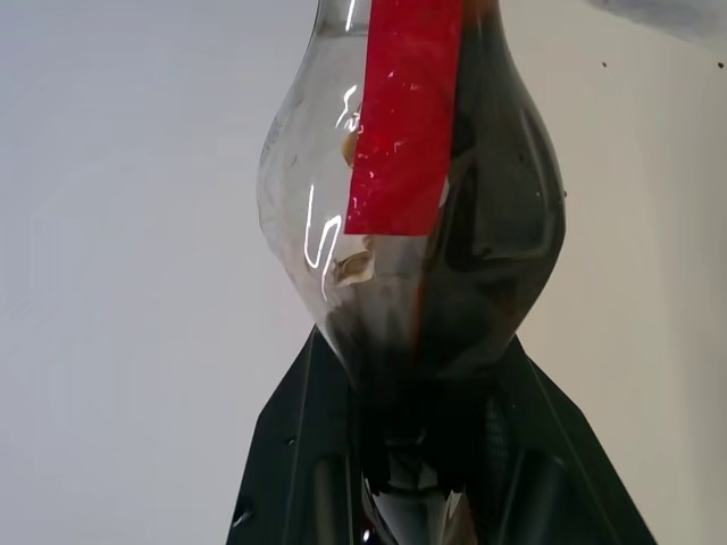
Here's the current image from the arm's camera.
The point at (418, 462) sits 71 millimetres from the camera.
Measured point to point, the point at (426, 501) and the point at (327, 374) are 28 millimetres apart.
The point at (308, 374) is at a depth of 69 millimetres.
